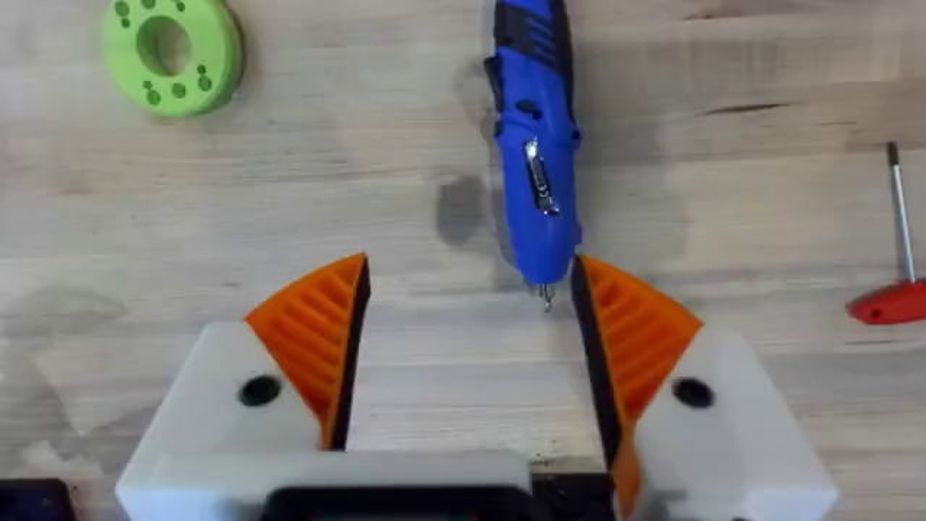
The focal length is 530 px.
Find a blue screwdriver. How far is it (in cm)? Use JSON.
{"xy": [528, 67], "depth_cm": 32.1}
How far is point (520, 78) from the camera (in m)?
0.32
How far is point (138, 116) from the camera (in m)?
0.38
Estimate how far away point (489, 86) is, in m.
0.36
